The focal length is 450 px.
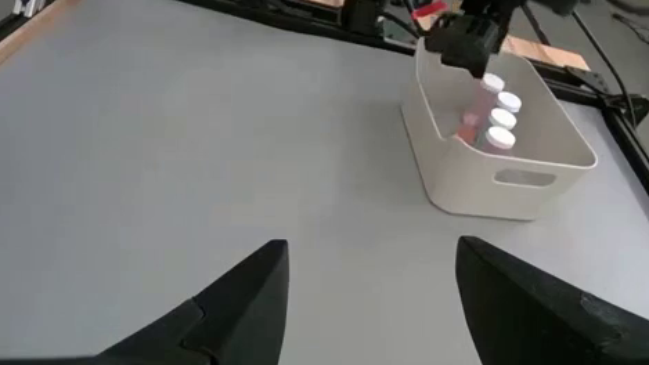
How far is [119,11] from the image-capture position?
1.767 ft

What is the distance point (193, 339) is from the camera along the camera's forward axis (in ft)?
0.20

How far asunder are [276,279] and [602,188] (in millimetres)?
524

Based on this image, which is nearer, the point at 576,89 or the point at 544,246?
the point at 544,246

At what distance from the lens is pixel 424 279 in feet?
1.16

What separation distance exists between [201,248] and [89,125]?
0.17 m

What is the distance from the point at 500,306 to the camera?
83mm

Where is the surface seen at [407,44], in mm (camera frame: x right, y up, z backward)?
(113, 187, -607)

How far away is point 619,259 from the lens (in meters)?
0.42

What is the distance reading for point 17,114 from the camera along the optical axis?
38.8 centimetres

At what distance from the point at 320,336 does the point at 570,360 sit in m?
0.26

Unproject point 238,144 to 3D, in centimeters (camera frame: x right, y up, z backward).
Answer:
(-7.9, 3.5, -41.9)

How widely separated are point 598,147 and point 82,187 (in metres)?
0.58

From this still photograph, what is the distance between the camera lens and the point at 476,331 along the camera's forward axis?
0.09 metres

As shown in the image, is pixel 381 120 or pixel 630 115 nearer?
pixel 381 120

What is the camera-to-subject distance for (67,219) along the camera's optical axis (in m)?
0.33

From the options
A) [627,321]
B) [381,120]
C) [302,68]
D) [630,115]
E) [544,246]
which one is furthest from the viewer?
[630,115]

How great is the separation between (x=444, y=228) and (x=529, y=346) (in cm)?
33.5

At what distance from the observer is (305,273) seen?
33.6 cm

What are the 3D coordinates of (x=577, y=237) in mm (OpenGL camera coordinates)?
(248, -53, -430)

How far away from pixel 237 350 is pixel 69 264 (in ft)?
0.93

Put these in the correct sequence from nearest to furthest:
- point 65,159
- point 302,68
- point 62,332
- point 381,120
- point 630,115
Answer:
1. point 62,332
2. point 65,159
3. point 381,120
4. point 302,68
5. point 630,115

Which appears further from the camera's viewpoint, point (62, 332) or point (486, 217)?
point (486, 217)
